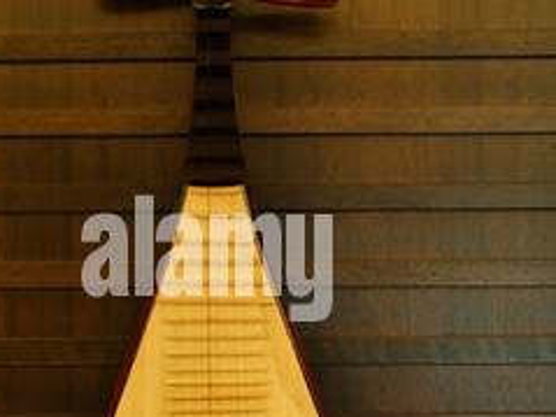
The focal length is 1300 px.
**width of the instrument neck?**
0.04 m

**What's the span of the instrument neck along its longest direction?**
0.20 m

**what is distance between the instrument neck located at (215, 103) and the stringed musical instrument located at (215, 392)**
0.32 m

